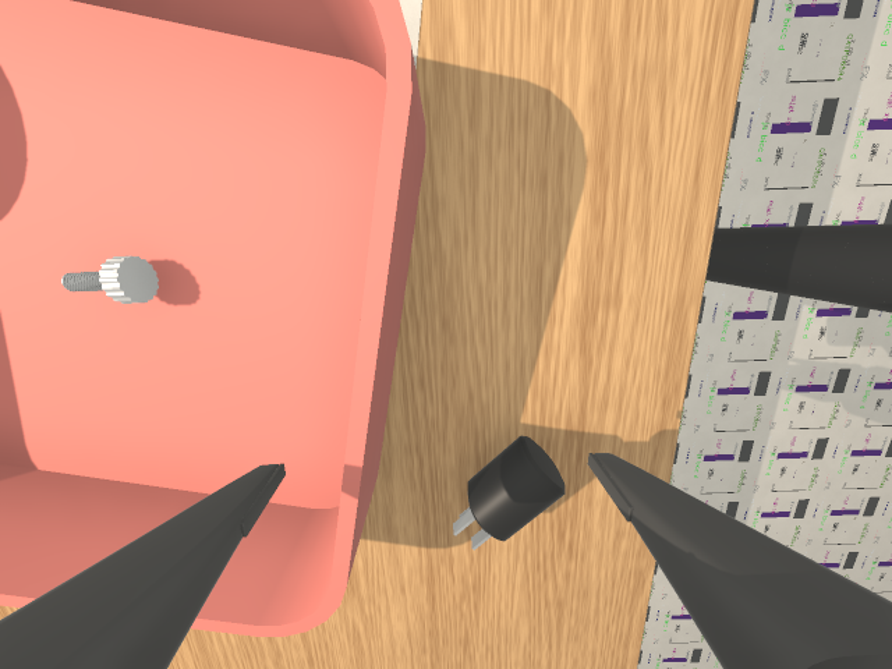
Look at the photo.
* **the plug vert. offset from the gripper's centerline, wrist cam:** Down 0.042 m.
* **the bin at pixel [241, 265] in-plane fingertip correction:** Left 0.084 m, then up 0.055 m.
* **the plug side-to-side offset from the jaws:** Right 0.032 m.
